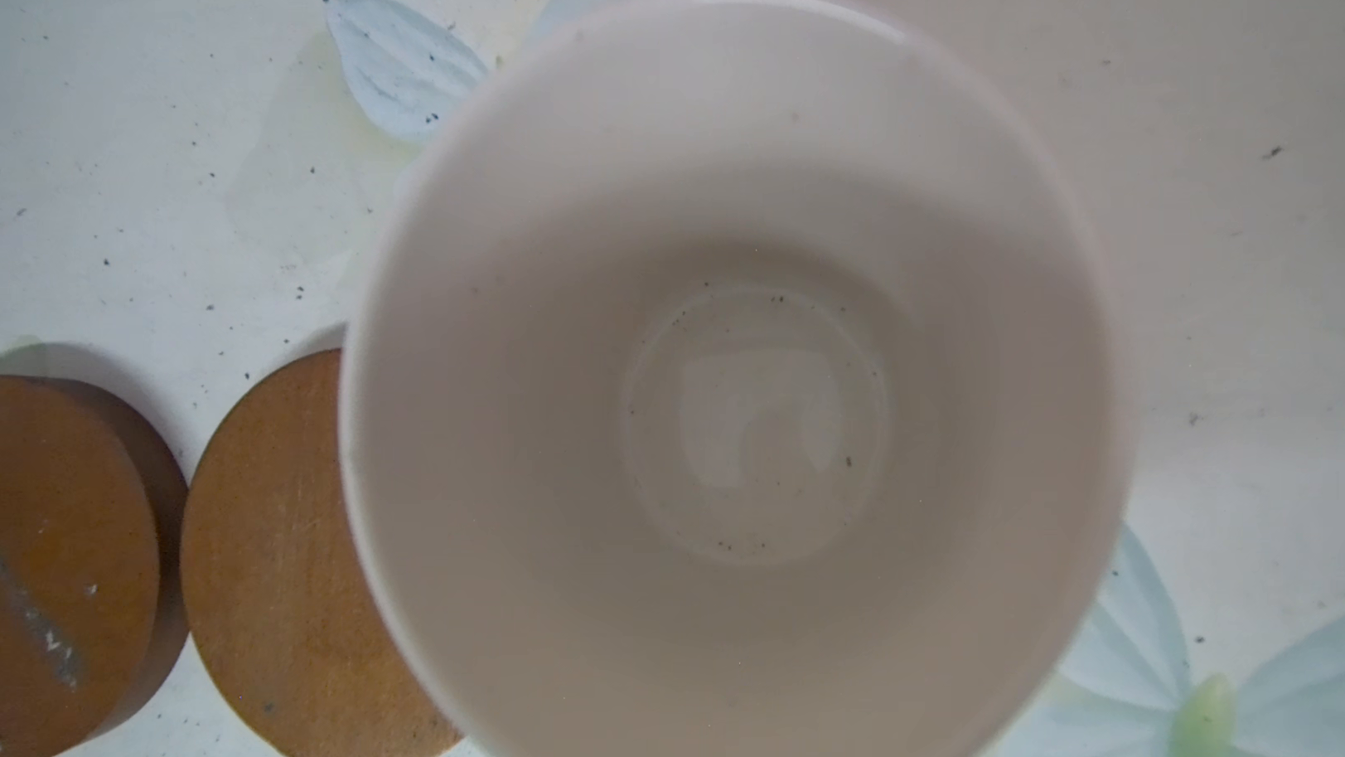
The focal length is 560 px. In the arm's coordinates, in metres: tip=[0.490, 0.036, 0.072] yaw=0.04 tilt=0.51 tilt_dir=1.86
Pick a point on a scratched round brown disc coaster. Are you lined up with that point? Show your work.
Scratched round brown disc coaster: pixel (62, 475)
Where the gripper would land: (747, 618)
Offset right in the picture ≈ -0.203 m
Offset up in the picture ≈ 0.038 m
Picture right, in the arm's axes = (cos(yaw), sin(yaw)) = (cos(0.04), sin(0.04)) = (0.999, 0.040)
Picture up, in the arm's axes = (-sin(yaw), cos(yaw)) = (-0.040, 0.999)
Move = offset right * picture right + offset up * picture up = -0.203 * (0.999, 0.040) + 0.038 * (-0.040, 0.999) = (-0.204, 0.030) m
Goal = tip + move = (0.490, 0.036) + (-0.204, 0.030) = (0.286, 0.066) m
Distance to move = sqrt((-0.204)^2 + 0.030^2) = 0.206 m
Lined up (within 0.02 m)? 0.206 >= 0.02, so no
